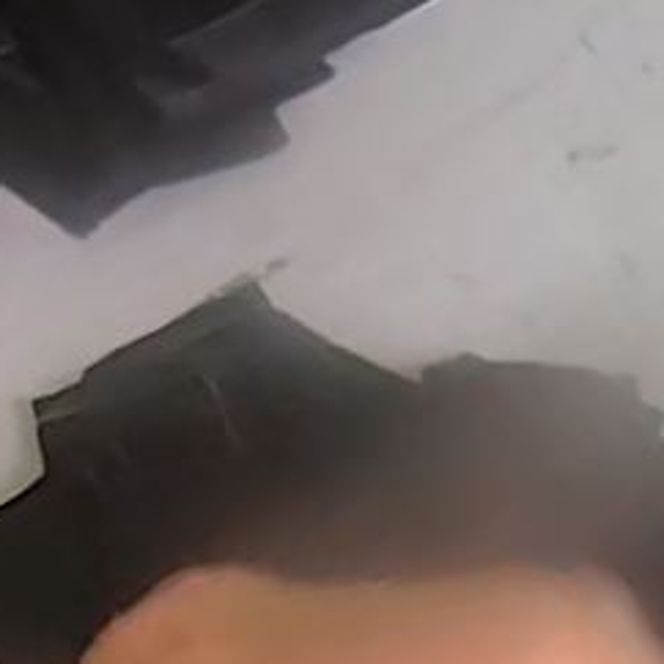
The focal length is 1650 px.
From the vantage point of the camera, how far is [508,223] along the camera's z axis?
470 millimetres

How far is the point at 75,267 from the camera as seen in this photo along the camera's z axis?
45.6cm

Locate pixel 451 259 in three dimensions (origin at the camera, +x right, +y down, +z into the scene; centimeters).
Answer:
(3.3, -2.0, 46.2)

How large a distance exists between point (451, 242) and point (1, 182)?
0.422ft

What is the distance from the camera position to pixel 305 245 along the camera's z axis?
46.2 cm

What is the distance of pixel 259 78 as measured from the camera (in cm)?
48.7

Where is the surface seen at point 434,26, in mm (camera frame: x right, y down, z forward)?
(32, -95, 508)

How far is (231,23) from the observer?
1.619 feet

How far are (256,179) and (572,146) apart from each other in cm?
9.5

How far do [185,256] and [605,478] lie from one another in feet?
0.428

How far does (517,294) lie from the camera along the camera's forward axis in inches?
17.95

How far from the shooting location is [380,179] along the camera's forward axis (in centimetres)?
47.5

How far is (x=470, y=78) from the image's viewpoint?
498 mm

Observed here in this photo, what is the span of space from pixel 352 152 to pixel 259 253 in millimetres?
45

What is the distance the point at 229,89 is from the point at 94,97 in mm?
40

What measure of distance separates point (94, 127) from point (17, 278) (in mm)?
52

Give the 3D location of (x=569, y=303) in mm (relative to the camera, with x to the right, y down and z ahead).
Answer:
(65, -8, 455)

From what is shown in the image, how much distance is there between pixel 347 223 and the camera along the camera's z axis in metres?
0.467
